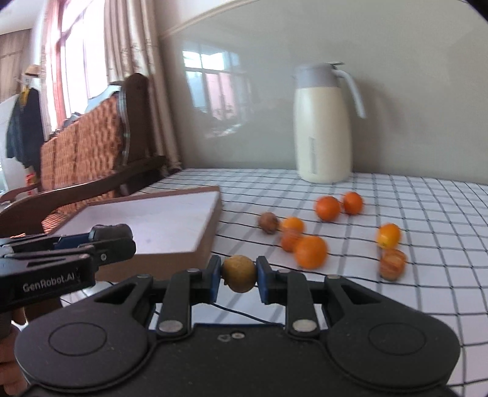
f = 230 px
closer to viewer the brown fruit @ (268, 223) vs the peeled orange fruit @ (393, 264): peeled orange fruit
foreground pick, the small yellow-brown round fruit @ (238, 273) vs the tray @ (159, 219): small yellow-brown round fruit
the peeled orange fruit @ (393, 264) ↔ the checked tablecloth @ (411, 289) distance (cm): 3.7
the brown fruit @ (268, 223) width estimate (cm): 3.4
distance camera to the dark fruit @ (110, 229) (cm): 17.3
